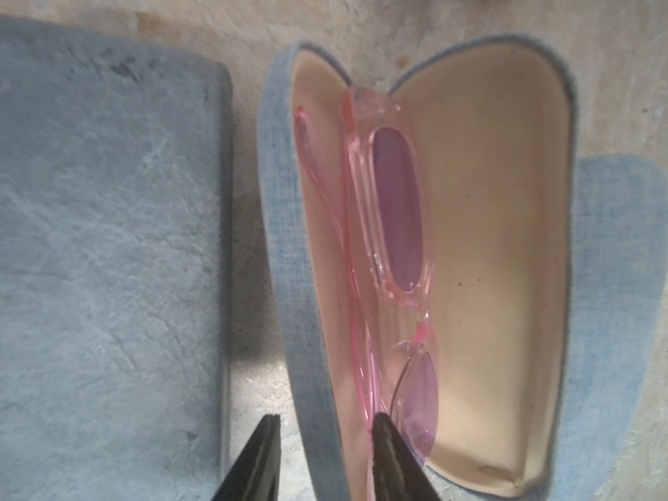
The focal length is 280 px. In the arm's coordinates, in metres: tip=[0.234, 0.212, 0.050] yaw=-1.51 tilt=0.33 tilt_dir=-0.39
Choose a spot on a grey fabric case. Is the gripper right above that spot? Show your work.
Grey fabric case: at (84, 122)
Spot straight below the gripper: (328, 420)
Offset right in the picture ≈ -0.066 m
Offset up in the picture ≈ 0.087 m
Picture right, in the arm's axes = (cos(yaw), sin(yaw)) = (cos(-1.51), sin(-1.51)) = (0.061, -0.998)
Picture up, in the arm's axes = (-sin(yaw), cos(yaw)) = (0.998, 0.061)
Move = offset right × picture right + offset up × picture up = -0.066 × (0.061, -0.998) + 0.087 × (0.998, 0.061) = (0.083, 0.071) m
Goal = tip + move = (0.234, 0.212) + (0.083, 0.071) = (0.317, 0.283) m
Distance to move = √(0.083² + 0.071²) = 0.109 m
Lined up (within 0.02 m)? 0.109 ≥ 0.02, so no
